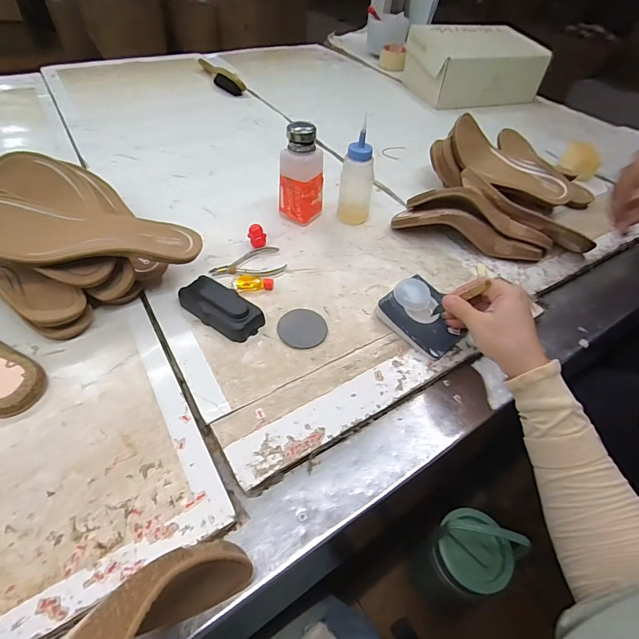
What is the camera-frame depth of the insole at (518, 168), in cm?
62.1
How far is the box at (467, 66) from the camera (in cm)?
97.5
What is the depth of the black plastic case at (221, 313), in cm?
45.0
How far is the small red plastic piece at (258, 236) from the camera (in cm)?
53.7
